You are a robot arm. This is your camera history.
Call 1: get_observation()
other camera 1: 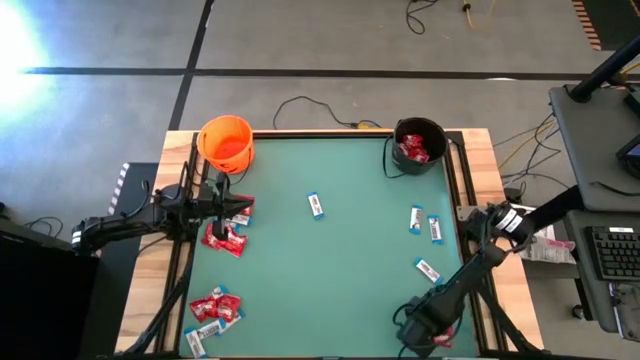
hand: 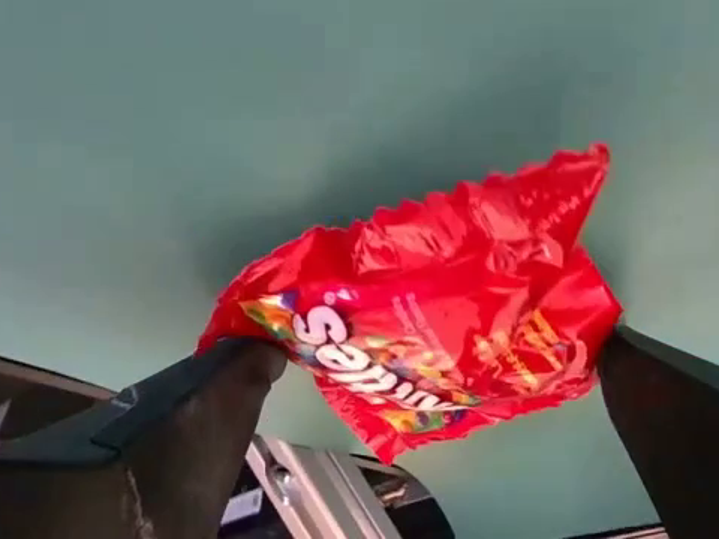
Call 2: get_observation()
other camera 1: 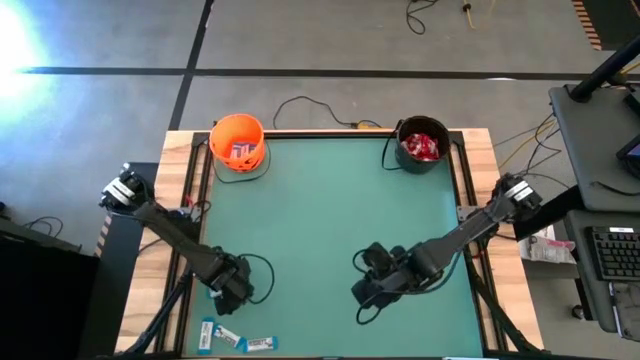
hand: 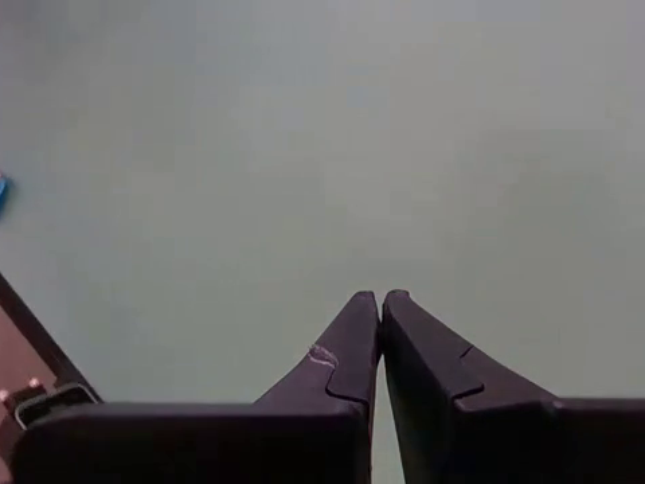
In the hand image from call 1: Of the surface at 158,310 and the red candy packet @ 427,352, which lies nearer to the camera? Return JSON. {"result": "red candy packet @ 427,352"}
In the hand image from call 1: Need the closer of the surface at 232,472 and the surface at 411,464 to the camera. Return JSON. {"result": "surface at 232,472"}
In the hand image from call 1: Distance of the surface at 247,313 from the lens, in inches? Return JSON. {"result_in": 3.6}
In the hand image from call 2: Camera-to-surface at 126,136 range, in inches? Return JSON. {"result_in": 11.5}
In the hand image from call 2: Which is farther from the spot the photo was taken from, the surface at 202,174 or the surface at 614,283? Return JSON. {"result": "surface at 202,174"}
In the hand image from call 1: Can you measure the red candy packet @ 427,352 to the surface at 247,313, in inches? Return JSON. {"result_in": 1.3}
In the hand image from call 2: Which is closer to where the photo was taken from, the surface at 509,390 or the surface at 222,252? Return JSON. {"result": "surface at 509,390"}
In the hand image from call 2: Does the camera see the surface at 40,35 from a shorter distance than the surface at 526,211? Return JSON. {"result": false}
